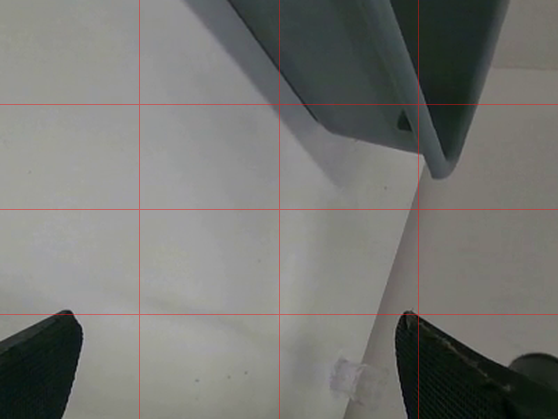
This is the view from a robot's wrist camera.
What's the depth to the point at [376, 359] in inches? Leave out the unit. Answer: 36.0
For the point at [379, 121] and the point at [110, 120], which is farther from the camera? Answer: point at [379, 121]
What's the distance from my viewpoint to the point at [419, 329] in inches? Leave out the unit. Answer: 5.0
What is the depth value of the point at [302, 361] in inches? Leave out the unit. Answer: 27.5
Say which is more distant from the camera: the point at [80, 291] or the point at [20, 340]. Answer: point at [80, 291]
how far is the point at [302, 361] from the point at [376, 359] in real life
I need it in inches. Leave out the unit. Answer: 10.3
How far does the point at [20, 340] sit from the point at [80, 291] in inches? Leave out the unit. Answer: 10.6
